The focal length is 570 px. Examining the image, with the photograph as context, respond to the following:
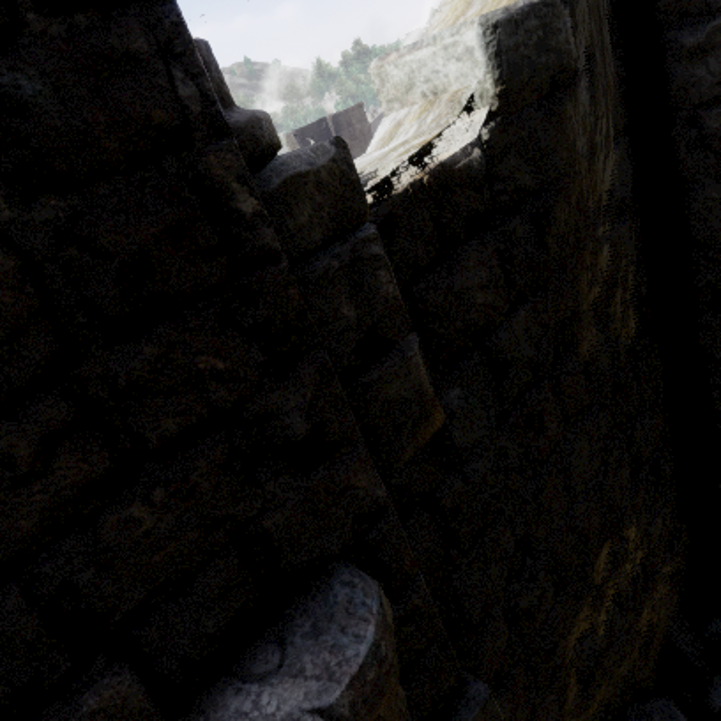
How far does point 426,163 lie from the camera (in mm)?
2606

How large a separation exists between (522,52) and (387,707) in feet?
9.28

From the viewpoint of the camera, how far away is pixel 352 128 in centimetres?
5497

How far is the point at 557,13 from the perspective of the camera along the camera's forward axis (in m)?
2.96

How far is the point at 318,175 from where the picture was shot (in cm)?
187

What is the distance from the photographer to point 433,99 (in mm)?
2943

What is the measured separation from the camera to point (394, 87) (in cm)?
306

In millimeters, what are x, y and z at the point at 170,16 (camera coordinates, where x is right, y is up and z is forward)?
(-463, 827, 1339)

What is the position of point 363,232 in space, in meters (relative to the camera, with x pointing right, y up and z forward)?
(0.00, 0.46, 2.04)

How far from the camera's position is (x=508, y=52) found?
2711mm

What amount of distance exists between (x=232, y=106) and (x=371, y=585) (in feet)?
5.28

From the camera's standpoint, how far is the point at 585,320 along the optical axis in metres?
3.57

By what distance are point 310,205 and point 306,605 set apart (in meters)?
1.26

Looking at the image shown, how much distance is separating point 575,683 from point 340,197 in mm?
3664

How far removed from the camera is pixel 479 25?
2626 millimetres

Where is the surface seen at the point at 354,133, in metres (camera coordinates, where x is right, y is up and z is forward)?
(-0.89, 21.99, 55.17)
